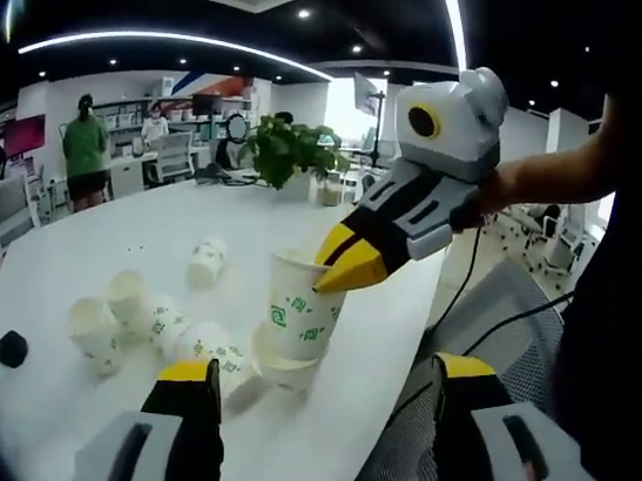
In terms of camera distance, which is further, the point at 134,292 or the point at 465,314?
the point at 465,314

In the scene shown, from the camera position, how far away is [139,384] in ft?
0.655

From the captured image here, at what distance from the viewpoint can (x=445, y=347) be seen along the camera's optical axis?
28.6cm

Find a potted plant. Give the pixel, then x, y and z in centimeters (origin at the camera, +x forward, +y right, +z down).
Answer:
(283,150), at (75.5, -12.1, -28.8)

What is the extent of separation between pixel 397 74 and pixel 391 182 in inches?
237.23

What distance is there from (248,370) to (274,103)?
24.041 feet

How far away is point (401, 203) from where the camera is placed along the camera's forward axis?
0.176m

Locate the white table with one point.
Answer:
[95,238]

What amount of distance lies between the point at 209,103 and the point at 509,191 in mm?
4350

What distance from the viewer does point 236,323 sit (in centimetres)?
33.1

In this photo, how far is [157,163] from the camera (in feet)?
7.684

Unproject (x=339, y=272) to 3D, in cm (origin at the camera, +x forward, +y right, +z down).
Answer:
(15.5, 1.2, 2.0)

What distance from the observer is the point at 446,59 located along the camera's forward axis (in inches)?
133.09

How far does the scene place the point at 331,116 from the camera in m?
5.518

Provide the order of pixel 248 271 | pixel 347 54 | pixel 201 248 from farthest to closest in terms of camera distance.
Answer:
1. pixel 347 54
2. pixel 248 271
3. pixel 201 248

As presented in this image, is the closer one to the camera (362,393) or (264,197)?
(362,393)

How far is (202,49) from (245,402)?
561.1 centimetres

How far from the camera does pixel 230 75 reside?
495.2cm

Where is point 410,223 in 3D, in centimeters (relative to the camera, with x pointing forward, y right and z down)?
(15.6, 5.8, -1.1)
